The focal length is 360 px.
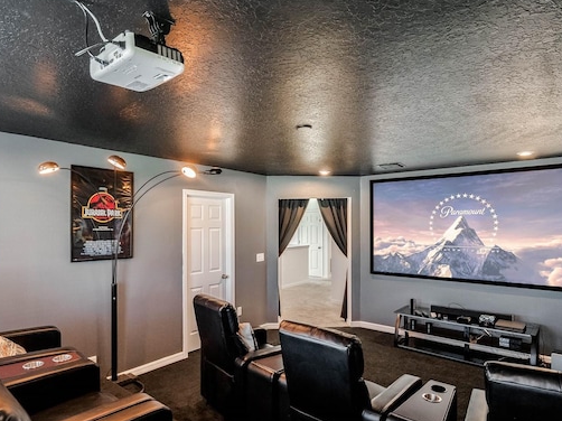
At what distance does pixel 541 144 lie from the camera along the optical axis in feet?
12.6

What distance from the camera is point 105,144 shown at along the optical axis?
11.6ft

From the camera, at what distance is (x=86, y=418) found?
4.98 feet

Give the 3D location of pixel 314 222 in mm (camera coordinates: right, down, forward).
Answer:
(937, 362, 10576)

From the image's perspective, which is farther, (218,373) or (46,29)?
(218,373)

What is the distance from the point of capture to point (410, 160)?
15.2 ft

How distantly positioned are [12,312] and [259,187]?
3625 mm

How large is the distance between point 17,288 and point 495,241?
5.38 meters

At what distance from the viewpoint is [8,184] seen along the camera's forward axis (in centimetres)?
299

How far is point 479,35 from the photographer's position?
1614mm

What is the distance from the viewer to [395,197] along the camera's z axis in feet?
18.3

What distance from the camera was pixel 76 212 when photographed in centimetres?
343

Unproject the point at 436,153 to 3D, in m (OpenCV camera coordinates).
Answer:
(1.73, -0.63, 4.22)

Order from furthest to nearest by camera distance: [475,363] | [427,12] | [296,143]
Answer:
1. [475,363]
2. [296,143]
3. [427,12]

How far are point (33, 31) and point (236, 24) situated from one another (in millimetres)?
850

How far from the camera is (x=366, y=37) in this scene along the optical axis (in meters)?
1.61

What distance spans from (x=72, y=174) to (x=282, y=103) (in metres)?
2.33

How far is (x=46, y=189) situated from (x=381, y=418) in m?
3.33

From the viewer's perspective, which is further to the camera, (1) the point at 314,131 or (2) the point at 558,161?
(2) the point at 558,161

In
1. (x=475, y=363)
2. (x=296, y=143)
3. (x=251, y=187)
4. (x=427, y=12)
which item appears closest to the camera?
(x=427, y=12)

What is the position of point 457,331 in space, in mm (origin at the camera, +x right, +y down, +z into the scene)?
(2282, 1592, 4780)

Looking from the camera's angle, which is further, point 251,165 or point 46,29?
point 251,165

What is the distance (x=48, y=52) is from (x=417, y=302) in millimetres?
5307
